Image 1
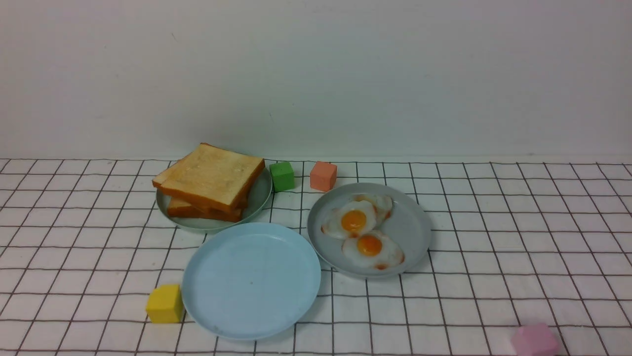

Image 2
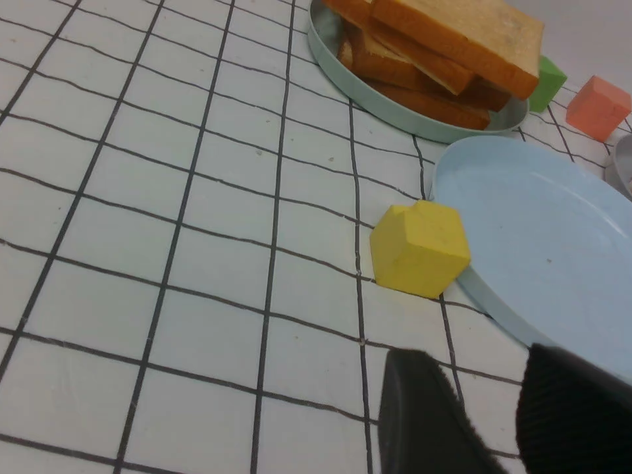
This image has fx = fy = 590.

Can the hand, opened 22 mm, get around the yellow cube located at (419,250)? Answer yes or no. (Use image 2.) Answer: No.
